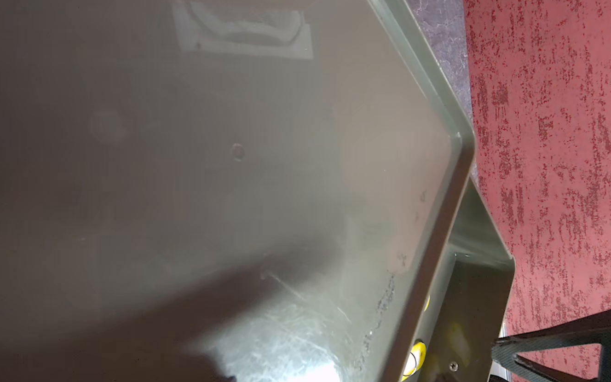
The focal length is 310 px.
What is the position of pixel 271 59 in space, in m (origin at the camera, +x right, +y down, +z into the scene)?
(-0.010, -0.039, 0.104)

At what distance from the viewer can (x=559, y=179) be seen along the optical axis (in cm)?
55.3

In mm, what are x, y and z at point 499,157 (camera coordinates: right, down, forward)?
(418, -67, 635)

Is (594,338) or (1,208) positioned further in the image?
(594,338)

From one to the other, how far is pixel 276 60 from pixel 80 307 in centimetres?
8.2

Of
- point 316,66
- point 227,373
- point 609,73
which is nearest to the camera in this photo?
point 227,373

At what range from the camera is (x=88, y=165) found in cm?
7.5

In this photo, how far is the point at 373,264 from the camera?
0.133m

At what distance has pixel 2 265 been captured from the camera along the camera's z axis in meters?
0.066

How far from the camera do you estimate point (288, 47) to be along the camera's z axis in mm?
108

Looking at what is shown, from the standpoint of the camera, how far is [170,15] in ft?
0.284

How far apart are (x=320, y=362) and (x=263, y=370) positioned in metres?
0.025

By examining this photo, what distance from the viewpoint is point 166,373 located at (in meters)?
0.082

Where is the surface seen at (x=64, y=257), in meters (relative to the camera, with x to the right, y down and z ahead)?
(-0.052, 0.014, 0.071)

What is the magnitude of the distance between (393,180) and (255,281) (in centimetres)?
7.6

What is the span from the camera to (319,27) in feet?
0.377

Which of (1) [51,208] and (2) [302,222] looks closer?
(1) [51,208]

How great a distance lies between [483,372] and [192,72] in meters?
0.276

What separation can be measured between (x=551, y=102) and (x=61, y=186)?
714 mm

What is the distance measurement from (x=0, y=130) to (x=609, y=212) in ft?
2.427

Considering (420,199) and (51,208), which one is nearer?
(51,208)

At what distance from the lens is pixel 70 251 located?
0.236 ft

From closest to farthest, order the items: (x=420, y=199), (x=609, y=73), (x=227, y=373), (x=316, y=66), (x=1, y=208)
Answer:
(x=1, y=208), (x=227, y=373), (x=316, y=66), (x=420, y=199), (x=609, y=73)
